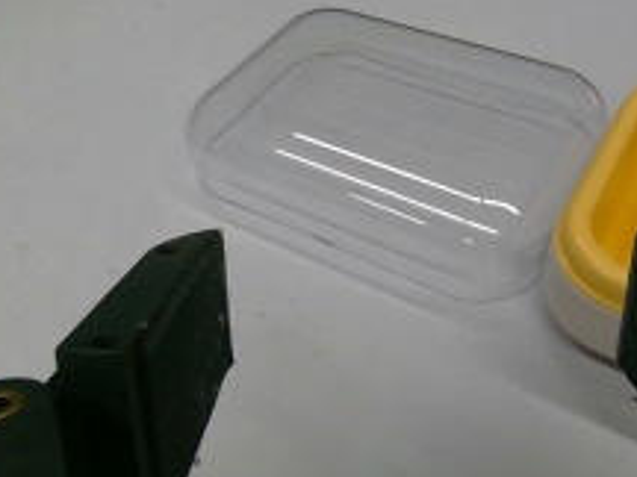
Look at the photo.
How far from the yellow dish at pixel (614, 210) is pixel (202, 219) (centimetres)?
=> Approximately 13.1 centimetres
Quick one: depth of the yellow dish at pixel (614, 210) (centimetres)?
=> Approximately 17.6 centimetres
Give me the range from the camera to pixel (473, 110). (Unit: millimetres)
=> Approximately 243 millimetres
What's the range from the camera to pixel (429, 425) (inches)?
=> Approximately 6.4 inches
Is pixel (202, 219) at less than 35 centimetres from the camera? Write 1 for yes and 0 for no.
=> 1
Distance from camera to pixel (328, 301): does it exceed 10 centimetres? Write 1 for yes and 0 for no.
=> 1
